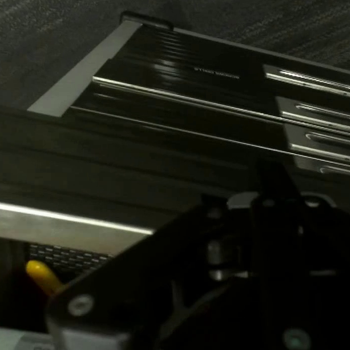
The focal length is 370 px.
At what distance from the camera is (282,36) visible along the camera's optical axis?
833mm

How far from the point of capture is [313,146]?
0.356 m

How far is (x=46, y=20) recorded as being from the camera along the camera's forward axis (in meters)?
0.901

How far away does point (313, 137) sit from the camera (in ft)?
1.223

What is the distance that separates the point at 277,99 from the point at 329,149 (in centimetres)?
11.7

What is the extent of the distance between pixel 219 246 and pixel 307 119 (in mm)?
332

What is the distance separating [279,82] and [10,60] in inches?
29.25

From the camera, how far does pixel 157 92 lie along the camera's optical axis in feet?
1.319

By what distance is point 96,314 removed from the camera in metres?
0.087

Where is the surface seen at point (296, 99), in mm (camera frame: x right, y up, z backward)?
(157, 97, -460)

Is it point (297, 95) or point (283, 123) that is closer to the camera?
point (283, 123)

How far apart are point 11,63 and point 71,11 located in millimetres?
221

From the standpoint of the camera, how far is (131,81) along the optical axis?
415mm

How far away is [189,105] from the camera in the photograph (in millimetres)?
386

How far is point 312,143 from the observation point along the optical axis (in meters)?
0.361

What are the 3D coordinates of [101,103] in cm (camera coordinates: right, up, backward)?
(-6.8, 6.7, -35.6)

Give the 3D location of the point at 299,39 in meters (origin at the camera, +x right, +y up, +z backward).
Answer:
(0.291, 0.317, -0.831)

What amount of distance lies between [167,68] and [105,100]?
0.477 feet

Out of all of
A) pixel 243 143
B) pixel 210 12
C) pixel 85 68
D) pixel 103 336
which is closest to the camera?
pixel 103 336

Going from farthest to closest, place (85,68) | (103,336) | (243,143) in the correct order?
(85,68), (243,143), (103,336)

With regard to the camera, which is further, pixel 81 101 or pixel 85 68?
pixel 85 68

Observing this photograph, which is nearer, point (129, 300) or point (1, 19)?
point (129, 300)

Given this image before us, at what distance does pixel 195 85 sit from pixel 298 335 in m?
0.393
